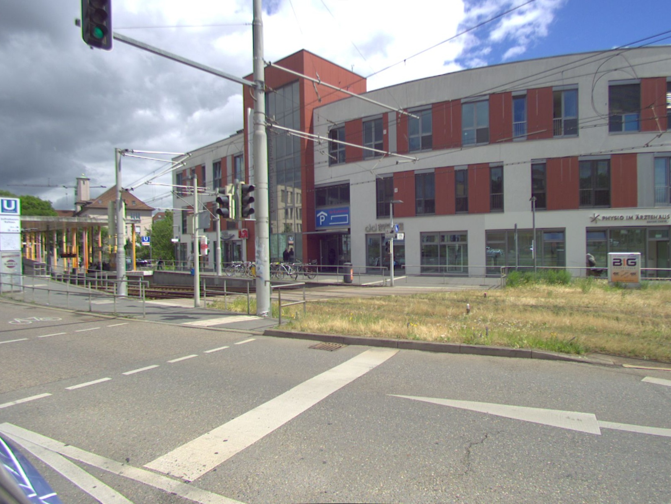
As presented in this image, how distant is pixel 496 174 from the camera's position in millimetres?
24636

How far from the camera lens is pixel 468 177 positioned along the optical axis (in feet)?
82.6

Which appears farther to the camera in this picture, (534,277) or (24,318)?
(534,277)

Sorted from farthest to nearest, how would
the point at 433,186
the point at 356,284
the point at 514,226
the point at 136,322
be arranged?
1. the point at 433,186
2. the point at 514,226
3. the point at 356,284
4. the point at 136,322

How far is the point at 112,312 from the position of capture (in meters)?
12.4

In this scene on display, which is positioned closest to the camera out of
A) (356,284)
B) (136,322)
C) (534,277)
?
(136,322)

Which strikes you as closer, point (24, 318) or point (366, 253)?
point (24, 318)

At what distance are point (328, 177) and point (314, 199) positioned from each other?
2.13 metres

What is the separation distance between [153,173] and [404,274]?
1594 centimetres

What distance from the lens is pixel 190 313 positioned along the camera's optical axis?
11743mm

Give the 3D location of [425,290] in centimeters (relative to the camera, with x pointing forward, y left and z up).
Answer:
(1799, -392, -163)

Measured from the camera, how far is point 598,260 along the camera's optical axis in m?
22.2

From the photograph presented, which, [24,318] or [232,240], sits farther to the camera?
[232,240]

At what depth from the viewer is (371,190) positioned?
28505 millimetres

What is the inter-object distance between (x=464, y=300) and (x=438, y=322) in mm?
4992

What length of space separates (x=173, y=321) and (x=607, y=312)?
1047cm

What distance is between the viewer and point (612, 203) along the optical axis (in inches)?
893

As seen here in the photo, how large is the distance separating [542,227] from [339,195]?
13.7 metres

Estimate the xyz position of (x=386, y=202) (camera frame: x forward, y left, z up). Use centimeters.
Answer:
(2802, -347, 323)

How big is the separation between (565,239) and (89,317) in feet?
76.1

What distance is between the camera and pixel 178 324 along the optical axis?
9.64 metres

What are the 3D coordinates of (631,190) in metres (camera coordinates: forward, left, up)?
(22.57, -16.29, 3.25)

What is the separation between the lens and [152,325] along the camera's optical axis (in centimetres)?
969
